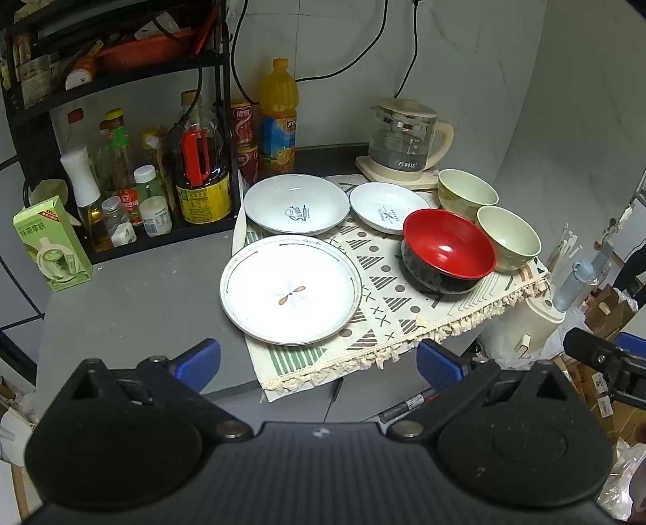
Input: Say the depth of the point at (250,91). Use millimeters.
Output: 567
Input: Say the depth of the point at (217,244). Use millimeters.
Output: 523
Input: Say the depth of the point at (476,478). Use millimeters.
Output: 41
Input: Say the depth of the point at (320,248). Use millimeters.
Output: 493
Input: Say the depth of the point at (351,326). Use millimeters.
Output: 419
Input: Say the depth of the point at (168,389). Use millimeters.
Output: 74
